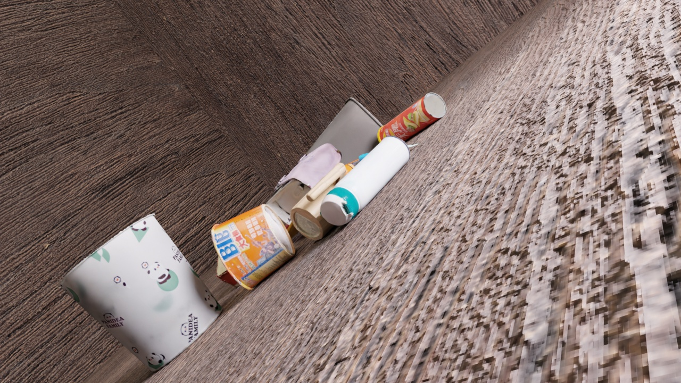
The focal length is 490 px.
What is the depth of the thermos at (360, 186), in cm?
89.6
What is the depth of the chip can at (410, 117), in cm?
128.9
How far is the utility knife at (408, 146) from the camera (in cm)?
114.4
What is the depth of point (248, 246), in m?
0.92
